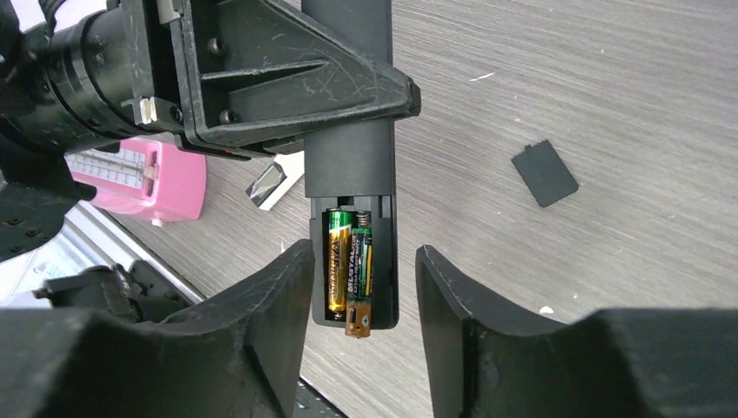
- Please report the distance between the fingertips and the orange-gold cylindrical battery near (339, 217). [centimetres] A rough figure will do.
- Around 2 cm.
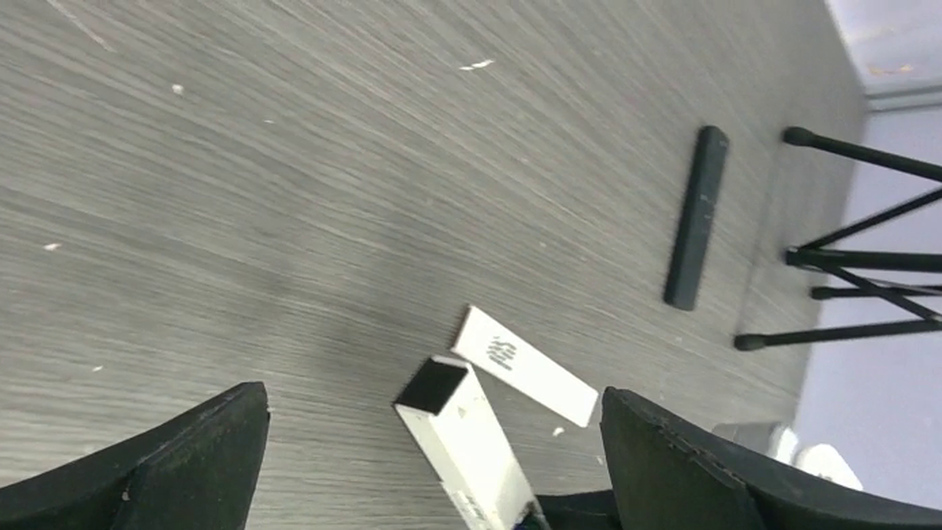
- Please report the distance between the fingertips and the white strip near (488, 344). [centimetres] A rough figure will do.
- Around 19 cm.
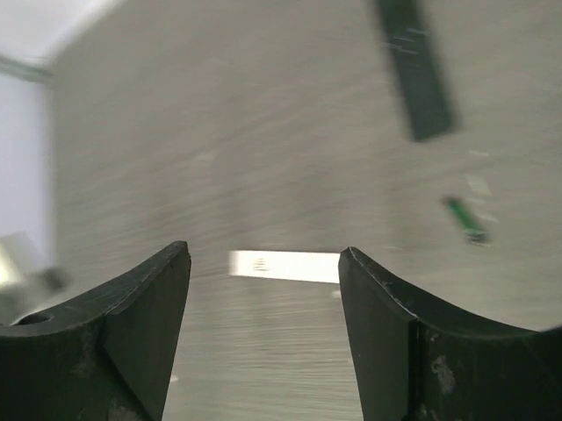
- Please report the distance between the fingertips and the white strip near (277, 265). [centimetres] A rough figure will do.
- Around 26 cm.
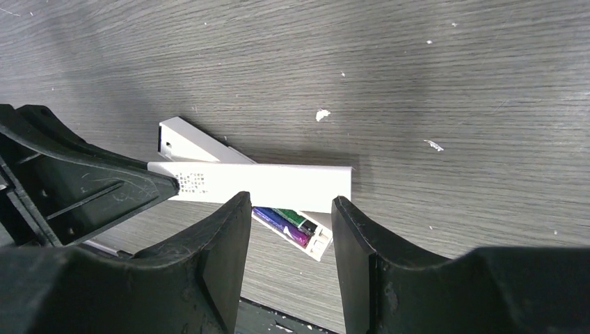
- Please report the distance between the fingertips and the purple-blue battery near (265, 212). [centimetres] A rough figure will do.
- Around 6 cm.
